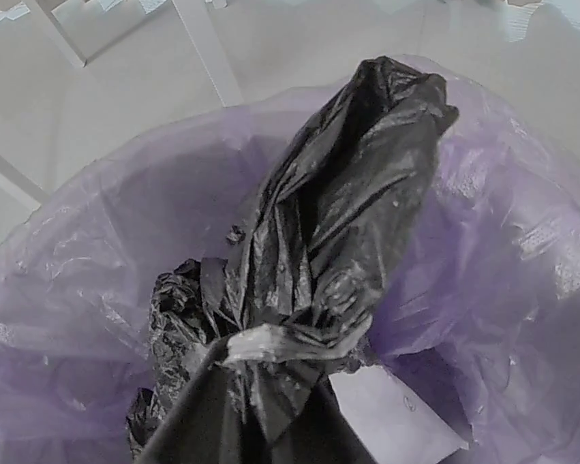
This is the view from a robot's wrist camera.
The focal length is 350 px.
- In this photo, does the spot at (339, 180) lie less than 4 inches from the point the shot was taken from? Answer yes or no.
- yes
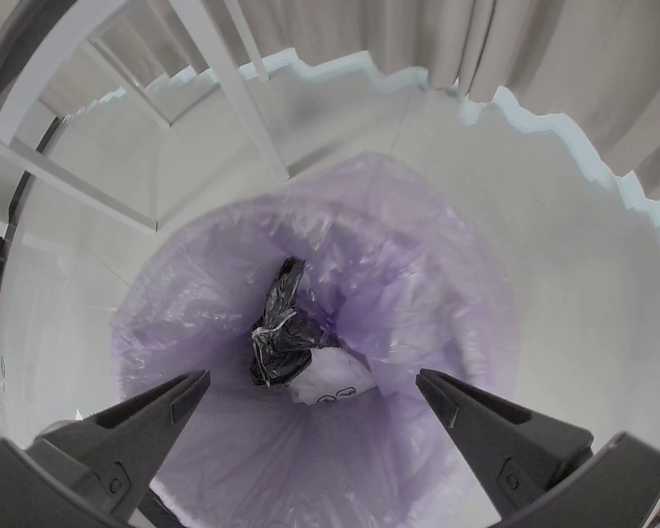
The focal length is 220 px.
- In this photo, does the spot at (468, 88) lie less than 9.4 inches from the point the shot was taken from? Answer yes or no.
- no
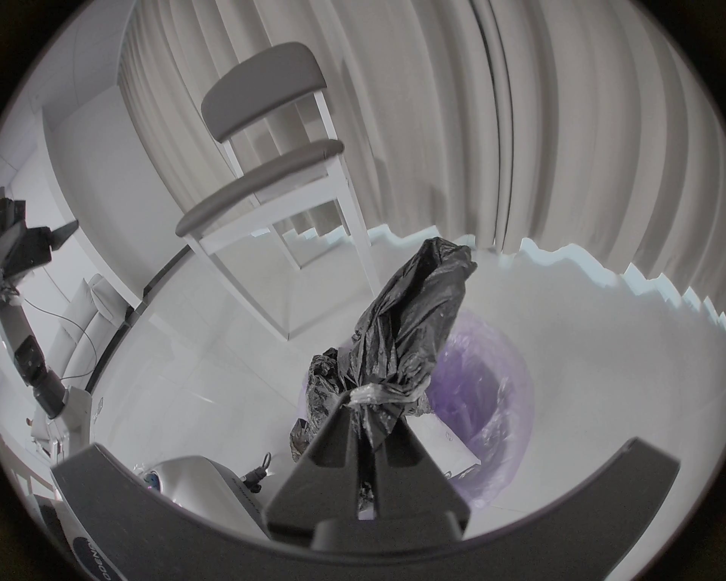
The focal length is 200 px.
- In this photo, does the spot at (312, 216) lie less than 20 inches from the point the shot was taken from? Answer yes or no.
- no
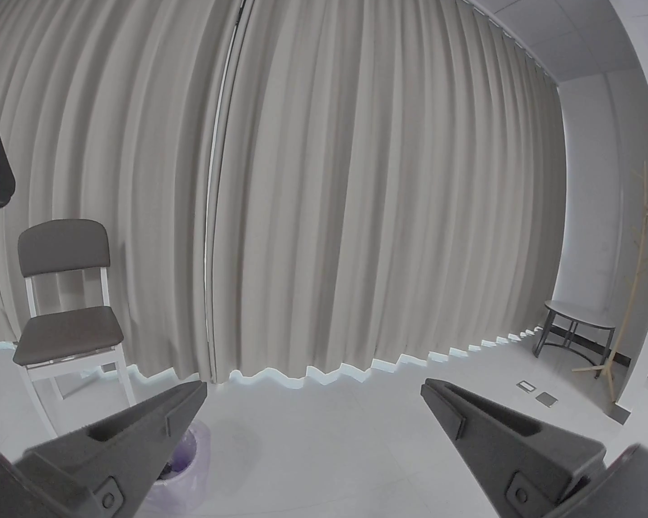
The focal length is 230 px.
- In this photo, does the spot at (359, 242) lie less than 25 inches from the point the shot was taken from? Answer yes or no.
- no
